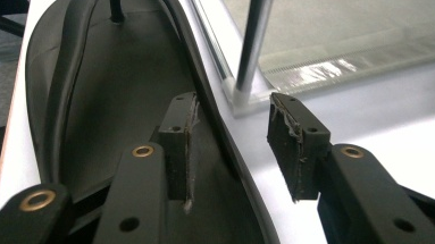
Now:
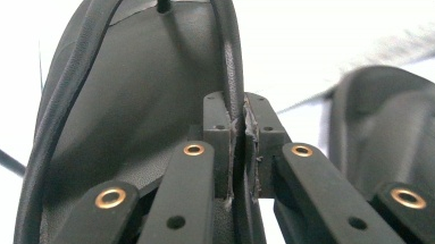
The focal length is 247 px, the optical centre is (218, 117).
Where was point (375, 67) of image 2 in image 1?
out of view
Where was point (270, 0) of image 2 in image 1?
out of view
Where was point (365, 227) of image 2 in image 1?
on the gripper
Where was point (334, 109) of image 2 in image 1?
out of view
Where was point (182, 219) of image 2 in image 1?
on the gripper
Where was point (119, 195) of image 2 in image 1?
on the gripper
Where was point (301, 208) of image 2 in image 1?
on the gripper
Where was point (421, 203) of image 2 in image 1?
on the gripper
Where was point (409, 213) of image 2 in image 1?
on the gripper
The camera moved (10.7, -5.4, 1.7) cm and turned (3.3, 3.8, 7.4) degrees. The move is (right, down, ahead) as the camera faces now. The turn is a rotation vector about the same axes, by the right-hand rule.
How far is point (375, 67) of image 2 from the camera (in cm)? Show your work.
In image 1: out of view, so can't triangulate
Depth ≈ 21.6 cm
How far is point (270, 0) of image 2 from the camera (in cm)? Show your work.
In image 1: out of view, so can't triangulate
Depth ≈ 30.3 cm
